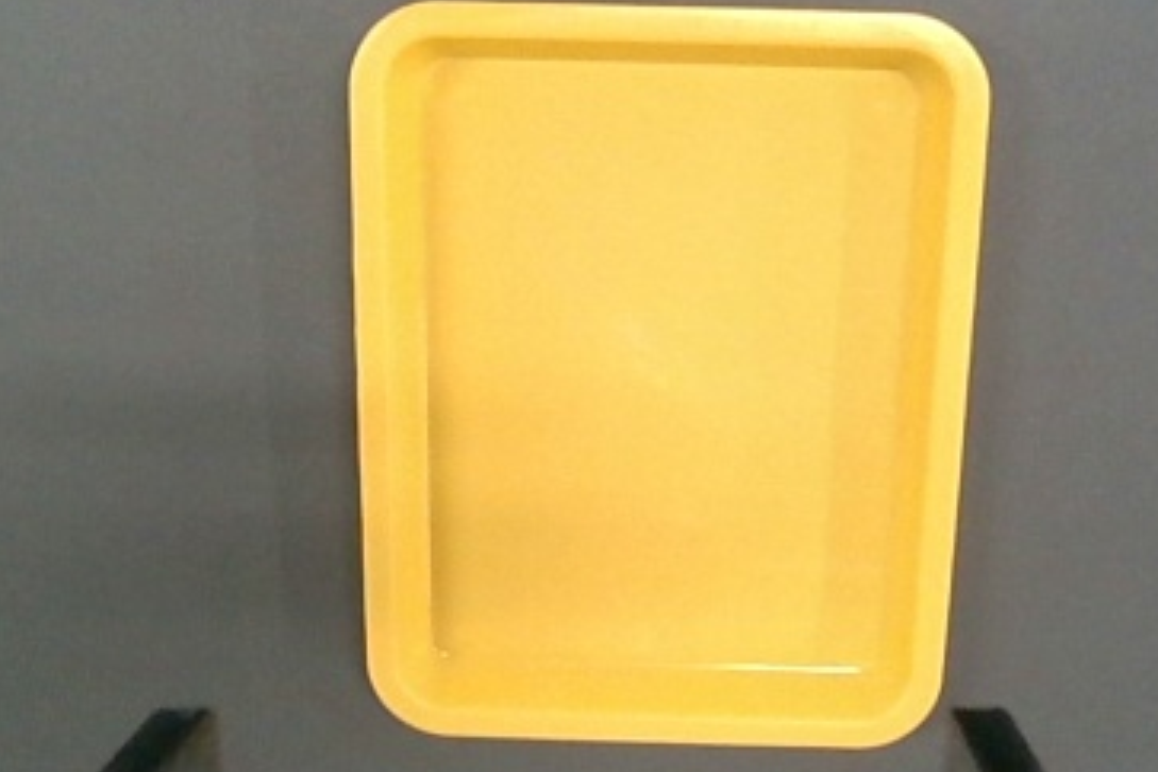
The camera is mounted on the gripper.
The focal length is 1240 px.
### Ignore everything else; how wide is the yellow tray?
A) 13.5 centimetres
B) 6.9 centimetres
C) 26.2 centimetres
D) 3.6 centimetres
C)

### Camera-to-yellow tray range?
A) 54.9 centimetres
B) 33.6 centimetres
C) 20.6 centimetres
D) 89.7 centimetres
A)

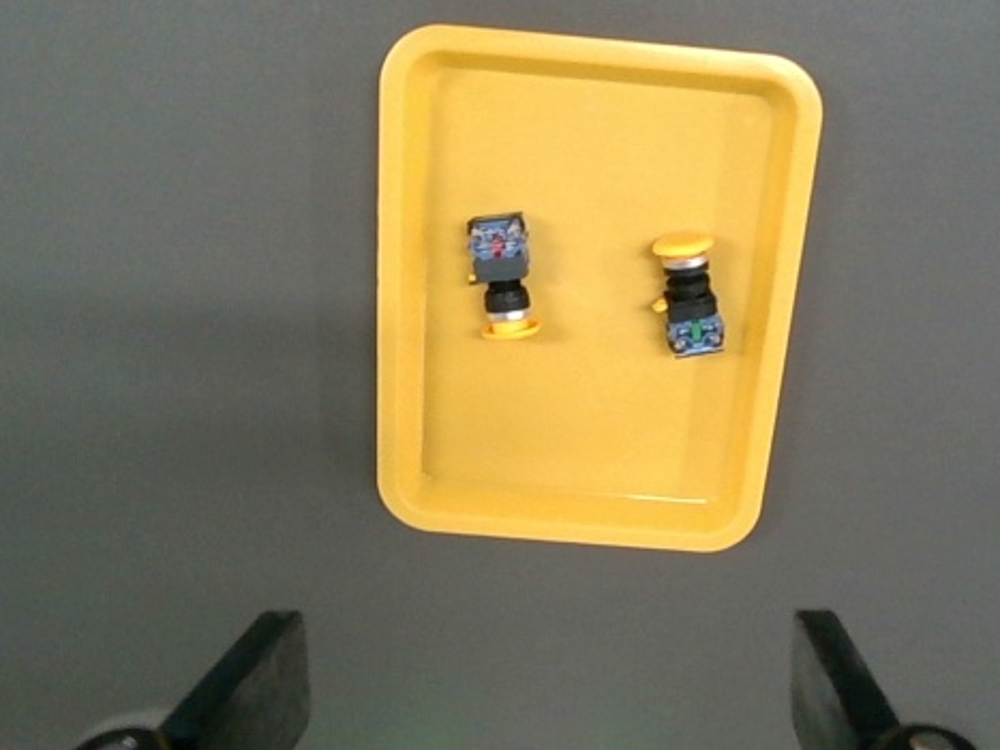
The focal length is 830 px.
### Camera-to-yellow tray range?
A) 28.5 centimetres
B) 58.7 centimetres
B)

